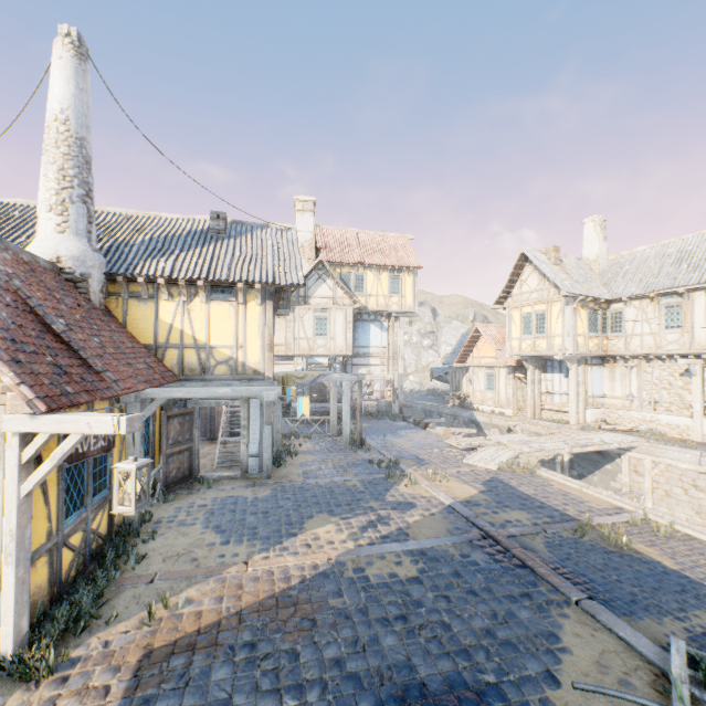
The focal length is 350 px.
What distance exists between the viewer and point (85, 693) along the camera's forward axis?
372 cm

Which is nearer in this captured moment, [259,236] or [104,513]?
[104,513]

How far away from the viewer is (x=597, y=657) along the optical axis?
13.8ft

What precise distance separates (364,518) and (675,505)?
46.9ft

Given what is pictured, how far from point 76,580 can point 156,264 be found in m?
7.76

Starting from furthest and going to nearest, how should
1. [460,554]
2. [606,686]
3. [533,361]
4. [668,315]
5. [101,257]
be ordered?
1. [533,361]
2. [668,315]
3. [101,257]
4. [460,554]
5. [606,686]

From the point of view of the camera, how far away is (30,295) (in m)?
5.80

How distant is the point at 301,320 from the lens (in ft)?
71.5

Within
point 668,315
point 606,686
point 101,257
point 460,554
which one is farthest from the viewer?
point 668,315

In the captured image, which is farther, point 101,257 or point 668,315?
point 668,315

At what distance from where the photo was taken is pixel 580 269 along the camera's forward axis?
68.0ft

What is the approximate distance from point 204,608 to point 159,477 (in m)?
4.91

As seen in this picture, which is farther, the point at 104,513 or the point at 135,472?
the point at 104,513

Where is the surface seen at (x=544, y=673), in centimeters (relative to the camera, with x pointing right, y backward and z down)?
(216, -400, 362)

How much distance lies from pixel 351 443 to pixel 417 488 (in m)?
5.68

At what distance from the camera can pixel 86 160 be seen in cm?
926

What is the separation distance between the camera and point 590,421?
19386mm

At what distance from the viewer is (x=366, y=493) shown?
9495mm

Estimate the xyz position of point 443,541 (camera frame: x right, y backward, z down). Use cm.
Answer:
(177, -691, 369)

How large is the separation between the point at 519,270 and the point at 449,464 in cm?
1383

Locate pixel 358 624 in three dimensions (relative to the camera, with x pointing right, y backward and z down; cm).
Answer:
(7, -472, 363)

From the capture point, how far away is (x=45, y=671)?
390 cm

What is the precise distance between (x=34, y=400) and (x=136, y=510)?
5.46 feet
